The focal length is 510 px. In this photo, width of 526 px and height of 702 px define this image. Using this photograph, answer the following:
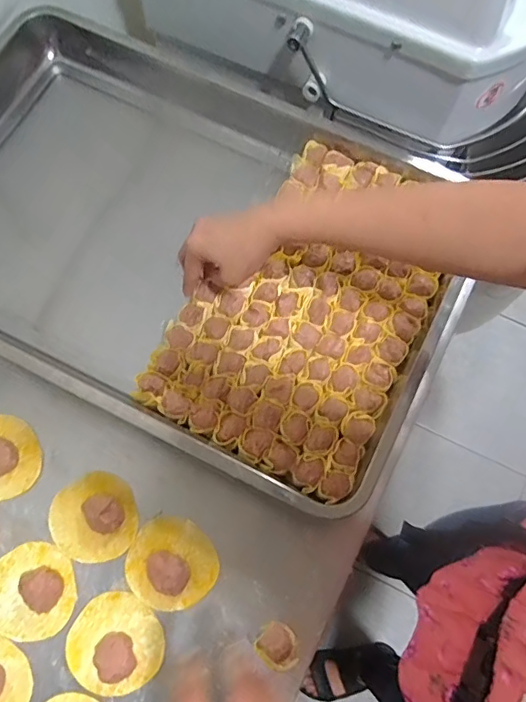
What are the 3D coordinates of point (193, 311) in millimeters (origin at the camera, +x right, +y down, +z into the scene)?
(-68, -37, 510)

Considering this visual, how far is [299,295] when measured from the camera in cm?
52.9

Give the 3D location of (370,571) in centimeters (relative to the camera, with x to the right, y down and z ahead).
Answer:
(25.1, 51.6, 115.6)

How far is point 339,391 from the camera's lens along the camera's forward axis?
1.617 feet

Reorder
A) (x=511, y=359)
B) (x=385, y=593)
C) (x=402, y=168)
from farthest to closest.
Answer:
(x=511, y=359) > (x=385, y=593) > (x=402, y=168)

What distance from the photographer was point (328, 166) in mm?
576

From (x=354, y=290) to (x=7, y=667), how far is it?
1.549ft

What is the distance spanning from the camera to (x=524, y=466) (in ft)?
4.255

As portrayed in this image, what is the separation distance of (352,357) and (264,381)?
0.090 meters

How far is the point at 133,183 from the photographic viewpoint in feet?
2.426

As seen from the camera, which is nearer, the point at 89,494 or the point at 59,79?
the point at 89,494

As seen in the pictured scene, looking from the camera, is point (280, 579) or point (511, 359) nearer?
point (280, 579)

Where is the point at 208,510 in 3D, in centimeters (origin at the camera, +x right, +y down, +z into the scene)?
(-5.2, 15.4, 47.8)

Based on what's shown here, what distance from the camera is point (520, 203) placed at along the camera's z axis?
33.9cm

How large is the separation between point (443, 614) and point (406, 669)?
5.1 cm

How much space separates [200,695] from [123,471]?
0.745 ft

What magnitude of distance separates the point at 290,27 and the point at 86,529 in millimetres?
606

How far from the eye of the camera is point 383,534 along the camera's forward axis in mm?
1204

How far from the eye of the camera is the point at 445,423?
1.323 m

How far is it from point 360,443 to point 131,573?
0.795 ft

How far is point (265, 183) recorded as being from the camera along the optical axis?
62.8cm

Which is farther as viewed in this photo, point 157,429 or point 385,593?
point 385,593

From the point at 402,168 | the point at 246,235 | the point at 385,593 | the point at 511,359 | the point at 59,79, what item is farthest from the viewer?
the point at 511,359
